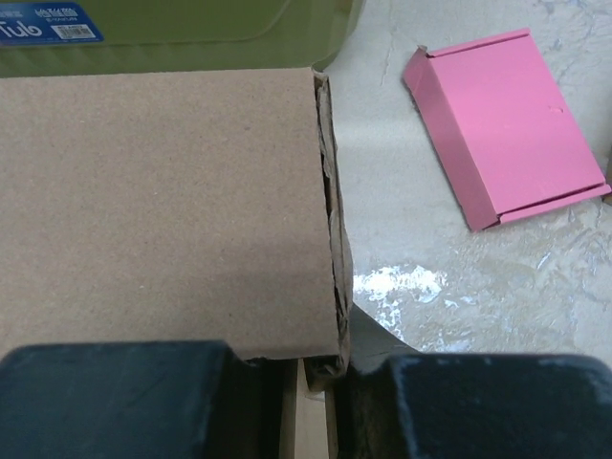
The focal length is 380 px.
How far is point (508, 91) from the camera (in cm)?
25.3
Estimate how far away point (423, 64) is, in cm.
26.1
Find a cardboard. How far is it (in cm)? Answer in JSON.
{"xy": [511, 145], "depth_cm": 24.4}
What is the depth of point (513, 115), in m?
0.249
